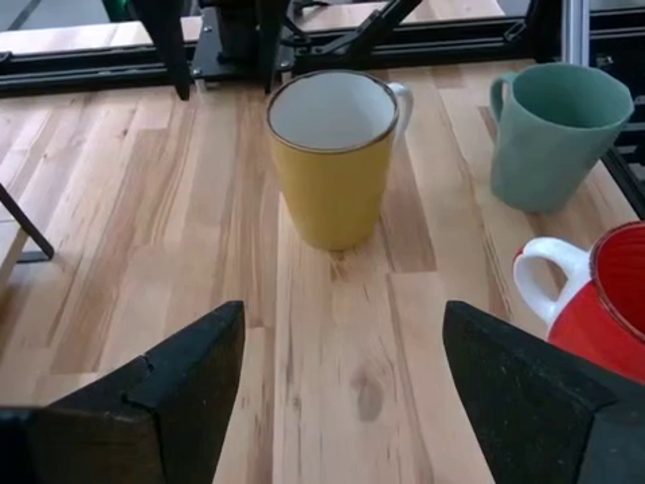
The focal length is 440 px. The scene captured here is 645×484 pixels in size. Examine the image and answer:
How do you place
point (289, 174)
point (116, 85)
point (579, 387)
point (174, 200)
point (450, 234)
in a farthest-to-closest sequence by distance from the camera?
1. point (116, 85)
2. point (174, 200)
3. point (450, 234)
4. point (289, 174)
5. point (579, 387)

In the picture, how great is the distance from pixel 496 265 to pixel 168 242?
11.21 inches

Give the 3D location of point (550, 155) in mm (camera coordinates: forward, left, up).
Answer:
(338, -175, 67)

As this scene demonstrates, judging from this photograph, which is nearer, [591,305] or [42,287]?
[591,305]

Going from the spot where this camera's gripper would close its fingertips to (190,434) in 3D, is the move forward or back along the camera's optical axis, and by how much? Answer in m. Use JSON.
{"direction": "back", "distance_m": 0.041}

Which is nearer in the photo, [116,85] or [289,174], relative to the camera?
[289,174]

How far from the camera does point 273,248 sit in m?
0.382

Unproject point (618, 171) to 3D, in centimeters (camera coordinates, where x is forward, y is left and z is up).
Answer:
(42.3, -28.4, 6.8)

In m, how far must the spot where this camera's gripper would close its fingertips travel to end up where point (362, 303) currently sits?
0.237

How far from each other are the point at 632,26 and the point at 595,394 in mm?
674

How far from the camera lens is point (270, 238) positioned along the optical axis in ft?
1.274

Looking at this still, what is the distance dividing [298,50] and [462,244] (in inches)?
13.00

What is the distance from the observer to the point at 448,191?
415 mm

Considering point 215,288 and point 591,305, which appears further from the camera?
point 215,288

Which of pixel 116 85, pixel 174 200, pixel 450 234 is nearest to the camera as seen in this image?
pixel 450 234

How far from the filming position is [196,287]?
359mm

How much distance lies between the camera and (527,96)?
0.370 meters

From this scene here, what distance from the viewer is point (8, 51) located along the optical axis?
0.580 m

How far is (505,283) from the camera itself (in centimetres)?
35.1

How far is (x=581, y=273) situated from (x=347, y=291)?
0.166m

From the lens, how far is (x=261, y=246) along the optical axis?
0.383m

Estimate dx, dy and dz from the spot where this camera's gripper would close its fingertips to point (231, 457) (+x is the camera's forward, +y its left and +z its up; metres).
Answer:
(0.166, 0.065, -0.119)

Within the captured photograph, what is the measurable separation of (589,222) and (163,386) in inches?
16.29

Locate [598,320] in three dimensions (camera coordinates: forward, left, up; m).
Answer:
(0.225, -0.141, -0.040)

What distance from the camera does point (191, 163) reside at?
45.6 centimetres

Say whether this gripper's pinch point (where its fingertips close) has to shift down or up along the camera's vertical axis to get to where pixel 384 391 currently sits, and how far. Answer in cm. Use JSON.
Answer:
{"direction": "down", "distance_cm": 8.3}

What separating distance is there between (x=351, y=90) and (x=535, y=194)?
0.599 ft
